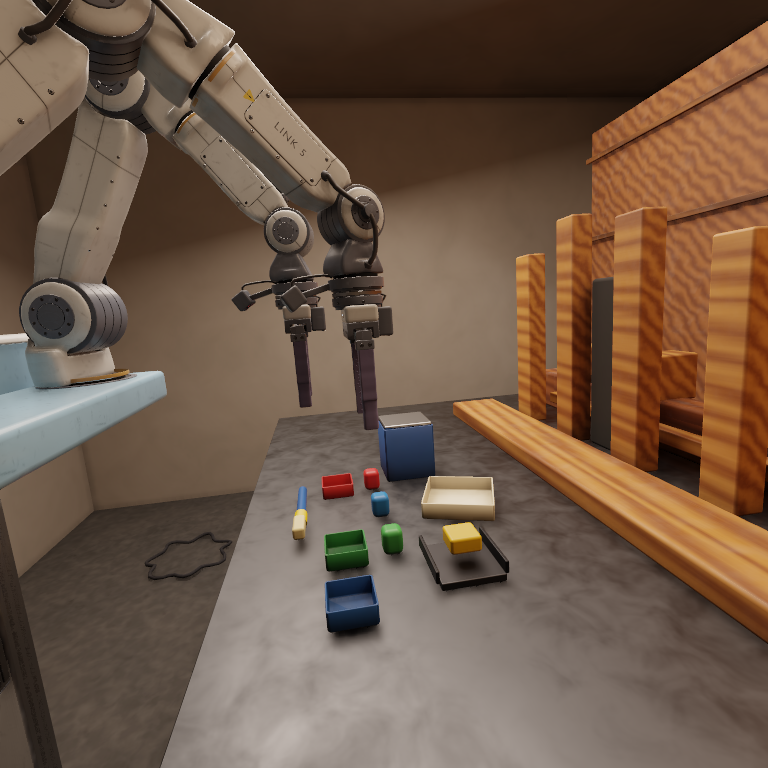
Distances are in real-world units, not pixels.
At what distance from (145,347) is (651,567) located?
2868 millimetres

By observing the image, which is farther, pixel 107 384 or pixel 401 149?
pixel 401 149

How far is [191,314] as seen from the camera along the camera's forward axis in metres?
2.766

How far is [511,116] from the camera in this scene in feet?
9.437

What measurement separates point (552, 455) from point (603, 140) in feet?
5.623

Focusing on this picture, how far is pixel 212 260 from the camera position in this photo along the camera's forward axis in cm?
273.6

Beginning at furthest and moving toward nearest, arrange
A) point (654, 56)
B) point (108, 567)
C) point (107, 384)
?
point (654, 56) > point (108, 567) > point (107, 384)

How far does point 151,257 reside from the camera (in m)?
2.680

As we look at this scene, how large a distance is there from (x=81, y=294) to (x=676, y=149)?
1.944 m

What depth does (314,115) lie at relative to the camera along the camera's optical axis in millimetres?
2695

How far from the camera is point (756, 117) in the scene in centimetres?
132.4

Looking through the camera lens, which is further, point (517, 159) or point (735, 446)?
point (517, 159)

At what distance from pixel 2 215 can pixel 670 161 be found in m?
3.095

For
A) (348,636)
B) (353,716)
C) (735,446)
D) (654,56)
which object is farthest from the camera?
(654,56)

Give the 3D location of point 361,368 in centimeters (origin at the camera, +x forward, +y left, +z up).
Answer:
(51.6, 2.6, 1.8)

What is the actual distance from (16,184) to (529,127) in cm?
306.5

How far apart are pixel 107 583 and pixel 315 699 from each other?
2054 millimetres

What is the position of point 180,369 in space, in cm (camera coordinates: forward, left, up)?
(280.7, 129.8, 9.2)

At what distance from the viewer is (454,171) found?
2.876 metres

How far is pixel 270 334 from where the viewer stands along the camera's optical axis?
285.9 centimetres

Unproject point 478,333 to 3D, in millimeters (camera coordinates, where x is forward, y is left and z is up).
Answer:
(3073, -660, 353)

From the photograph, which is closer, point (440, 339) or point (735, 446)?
point (735, 446)

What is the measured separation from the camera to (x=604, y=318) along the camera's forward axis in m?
1.126
